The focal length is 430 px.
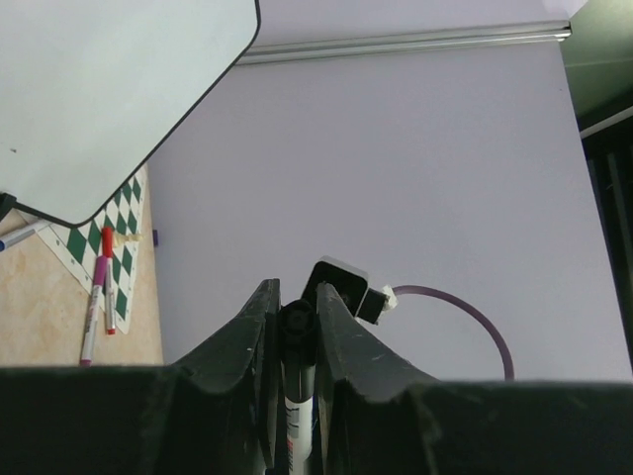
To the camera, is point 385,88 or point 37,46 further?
point 385,88

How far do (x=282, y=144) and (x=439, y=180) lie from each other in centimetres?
34.3

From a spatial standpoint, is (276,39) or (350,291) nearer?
(350,291)

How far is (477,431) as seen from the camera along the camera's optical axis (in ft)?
0.104

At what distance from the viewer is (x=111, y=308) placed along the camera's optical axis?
0.549 m

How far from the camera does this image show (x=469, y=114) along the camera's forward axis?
3.100 ft

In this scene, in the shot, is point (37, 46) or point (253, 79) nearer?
point (37, 46)

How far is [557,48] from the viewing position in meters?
0.979

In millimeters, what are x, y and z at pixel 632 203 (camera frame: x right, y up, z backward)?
(1690, 183, -2351)

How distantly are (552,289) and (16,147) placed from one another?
0.957 meters

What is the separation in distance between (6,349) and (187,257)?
52.9 cm

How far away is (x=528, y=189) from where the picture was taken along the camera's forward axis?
0.934m

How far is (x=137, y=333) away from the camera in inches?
26.11

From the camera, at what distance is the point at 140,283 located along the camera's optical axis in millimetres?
707

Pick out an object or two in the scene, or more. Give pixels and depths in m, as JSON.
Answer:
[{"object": "board", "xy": [19, 89], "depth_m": 0.265}]

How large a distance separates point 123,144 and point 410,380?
15.84 inches

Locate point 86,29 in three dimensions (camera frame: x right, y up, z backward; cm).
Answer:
(-15.6, 14.1, -27.9)

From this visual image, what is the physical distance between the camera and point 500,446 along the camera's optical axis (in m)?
0.031
